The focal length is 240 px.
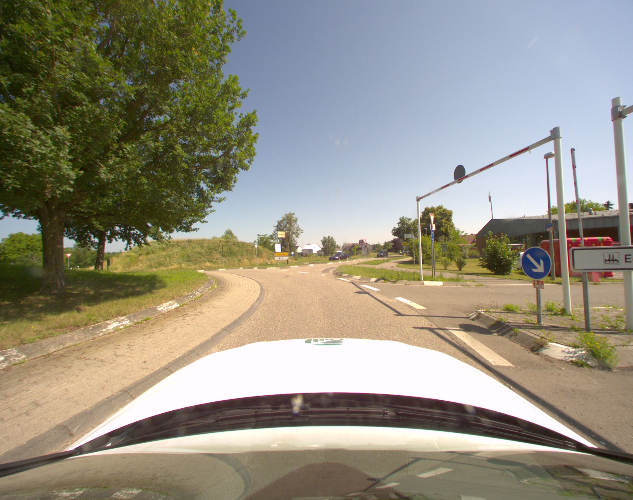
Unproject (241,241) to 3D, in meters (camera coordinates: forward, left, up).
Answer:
(41.48, 13.92, 1.24)

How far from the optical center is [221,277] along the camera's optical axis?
42.3ft

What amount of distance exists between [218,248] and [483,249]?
114 feet

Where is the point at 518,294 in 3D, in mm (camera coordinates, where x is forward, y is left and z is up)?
(7704, -6414, -1482)

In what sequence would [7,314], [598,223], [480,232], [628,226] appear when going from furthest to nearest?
[480,232]
[628,226]
[598,223]
[7,314]

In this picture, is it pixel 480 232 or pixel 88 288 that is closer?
pixel 88 288

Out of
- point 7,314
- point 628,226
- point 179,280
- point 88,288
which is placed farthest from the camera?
point 628,226

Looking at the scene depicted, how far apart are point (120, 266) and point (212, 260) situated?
13.3 meters

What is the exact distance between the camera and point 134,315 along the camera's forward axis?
4881 millimetres

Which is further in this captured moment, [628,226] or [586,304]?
[628,226]

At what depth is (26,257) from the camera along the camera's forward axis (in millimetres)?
61767

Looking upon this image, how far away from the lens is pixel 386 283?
1102cm

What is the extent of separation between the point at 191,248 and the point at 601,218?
48774 millimetres

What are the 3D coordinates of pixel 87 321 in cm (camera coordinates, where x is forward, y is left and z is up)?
(430, 424, -130)

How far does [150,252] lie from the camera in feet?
119

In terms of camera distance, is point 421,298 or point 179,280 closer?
point 421,298

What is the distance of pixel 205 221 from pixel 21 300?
21.2 ft

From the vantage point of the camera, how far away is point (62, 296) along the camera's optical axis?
6126 mm

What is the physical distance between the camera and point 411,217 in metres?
51.5

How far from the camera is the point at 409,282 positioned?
34.6ft

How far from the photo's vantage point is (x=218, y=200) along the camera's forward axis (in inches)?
282

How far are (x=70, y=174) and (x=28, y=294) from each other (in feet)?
17.0

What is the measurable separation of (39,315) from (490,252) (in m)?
19.4
